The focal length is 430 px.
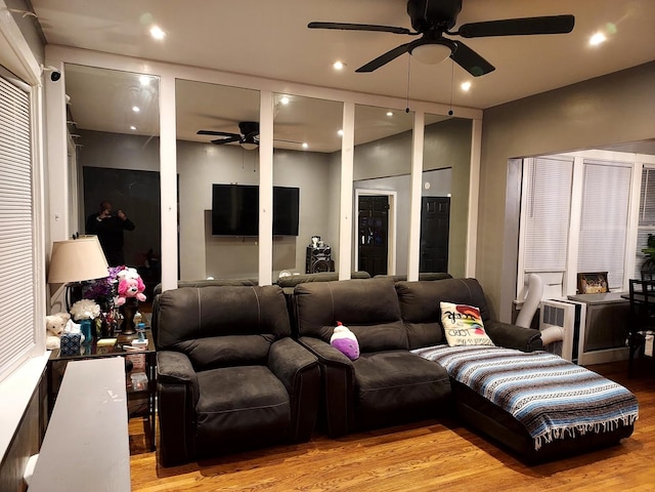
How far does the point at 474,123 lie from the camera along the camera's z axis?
4559 mm

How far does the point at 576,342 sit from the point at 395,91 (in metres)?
3.16

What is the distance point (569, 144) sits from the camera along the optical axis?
3678mm

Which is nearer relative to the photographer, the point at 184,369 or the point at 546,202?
the point at 184,369

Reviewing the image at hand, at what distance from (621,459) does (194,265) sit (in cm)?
338

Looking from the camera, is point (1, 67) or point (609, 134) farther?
point (609, 134)

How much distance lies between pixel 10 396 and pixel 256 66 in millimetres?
2666

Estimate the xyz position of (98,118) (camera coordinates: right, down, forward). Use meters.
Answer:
(-1.74, -0.97, 3.25)

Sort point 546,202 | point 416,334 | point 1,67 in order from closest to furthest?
1. point 1,67
2. point 416,334
3. point 546,202

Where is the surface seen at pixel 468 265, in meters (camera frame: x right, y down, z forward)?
(1.52, 0.22, 4.62)

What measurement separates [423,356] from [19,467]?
2716mm

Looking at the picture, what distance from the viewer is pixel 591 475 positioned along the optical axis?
260 centimetres

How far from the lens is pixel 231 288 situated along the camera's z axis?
11.1ft

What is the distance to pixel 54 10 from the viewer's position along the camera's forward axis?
248 cm

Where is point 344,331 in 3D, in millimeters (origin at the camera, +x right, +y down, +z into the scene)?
(134, 678, 3389)

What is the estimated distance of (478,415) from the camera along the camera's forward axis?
300 centimetres

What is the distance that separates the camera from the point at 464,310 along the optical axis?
12.9 ft

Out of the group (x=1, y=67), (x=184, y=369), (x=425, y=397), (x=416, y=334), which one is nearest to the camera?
(x=1, y=67)

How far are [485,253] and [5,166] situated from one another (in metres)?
4.08

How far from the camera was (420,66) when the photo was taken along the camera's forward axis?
3236 mm

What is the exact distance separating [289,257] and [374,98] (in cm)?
172

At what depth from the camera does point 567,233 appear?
4.73 meters
